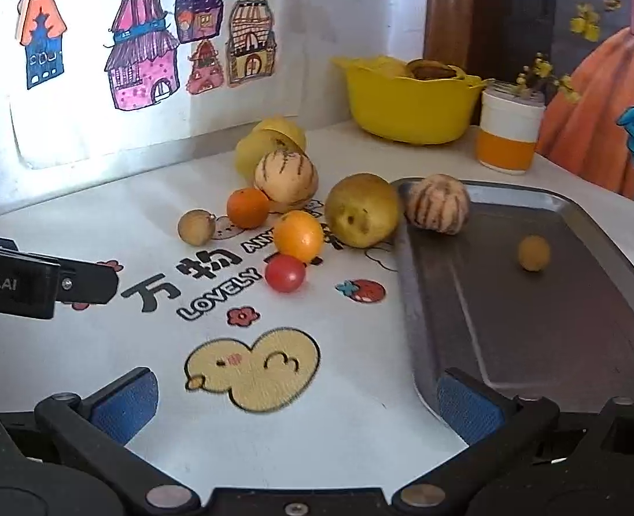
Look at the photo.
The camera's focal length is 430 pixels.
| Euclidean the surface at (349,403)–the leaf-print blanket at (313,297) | can't see any leaf-print blanket |
| farther from viewpoint the surface at (286,465) vs the surface at (341,55) | the surface at (341,55) |
| grey metal tray (x, y) | (576,332) |
| the small red tomato z distance from camera | 250 mm |
| orange mandarin (x, y) | (298,236) |
